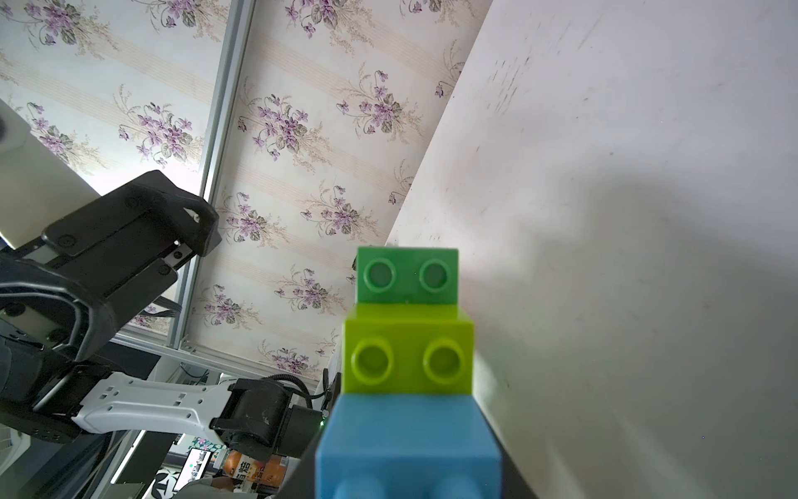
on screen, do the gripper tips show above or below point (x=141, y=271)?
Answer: Below.
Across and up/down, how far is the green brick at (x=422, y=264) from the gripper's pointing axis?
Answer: Right 0.2 inches, up 1.7 inches.
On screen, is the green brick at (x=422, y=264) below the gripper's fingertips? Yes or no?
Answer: No.
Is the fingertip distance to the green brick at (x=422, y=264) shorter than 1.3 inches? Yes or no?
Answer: No.
